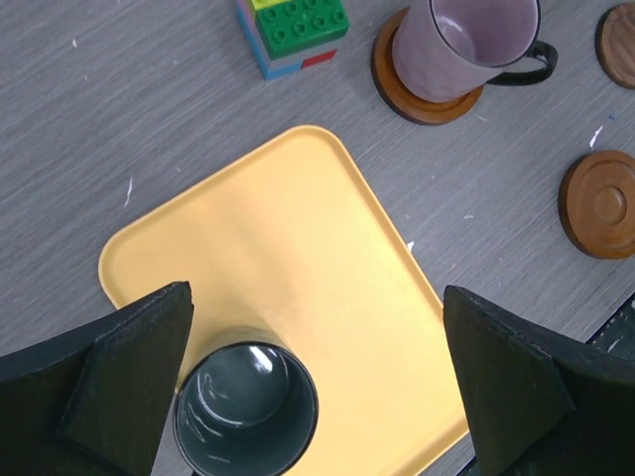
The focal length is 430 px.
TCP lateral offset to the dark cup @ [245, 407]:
Left by 59 mm.
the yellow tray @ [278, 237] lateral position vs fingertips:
Left by 35 mm.
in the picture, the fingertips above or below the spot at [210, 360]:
Above.
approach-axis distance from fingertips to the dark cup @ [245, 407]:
35 mm.
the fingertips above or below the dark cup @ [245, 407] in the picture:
Above.
